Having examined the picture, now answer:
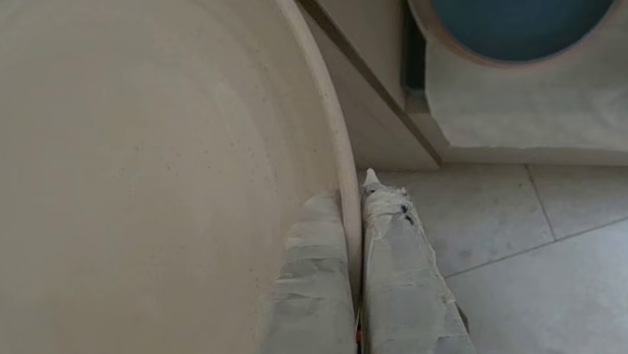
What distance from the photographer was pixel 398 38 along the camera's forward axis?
0.646 m

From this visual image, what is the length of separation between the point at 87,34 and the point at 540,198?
99.1cm

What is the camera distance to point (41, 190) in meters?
0.191

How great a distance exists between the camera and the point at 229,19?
0.161 meters

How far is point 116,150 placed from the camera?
0.184 meters

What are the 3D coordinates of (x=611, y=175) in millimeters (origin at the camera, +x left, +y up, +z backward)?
(-530, 1, -996)

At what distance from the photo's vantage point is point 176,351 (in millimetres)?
176

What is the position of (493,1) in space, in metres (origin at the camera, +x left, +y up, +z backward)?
(-0.198, 0.192, -0.633)

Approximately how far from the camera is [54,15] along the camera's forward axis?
182 millimetres

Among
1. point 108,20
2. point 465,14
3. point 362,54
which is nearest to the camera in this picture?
point 108,20

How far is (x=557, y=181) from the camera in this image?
1.028 meters

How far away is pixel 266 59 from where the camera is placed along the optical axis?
0.156 metres

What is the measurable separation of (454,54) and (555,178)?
50.6cm

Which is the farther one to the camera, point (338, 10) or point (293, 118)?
point (338, 10)

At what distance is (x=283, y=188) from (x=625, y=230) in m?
0.996

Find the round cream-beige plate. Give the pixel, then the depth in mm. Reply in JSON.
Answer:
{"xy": [79, 223], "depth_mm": 188}

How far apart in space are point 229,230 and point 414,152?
74.0 centimetres

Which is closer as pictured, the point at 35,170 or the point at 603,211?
the point at 35,170
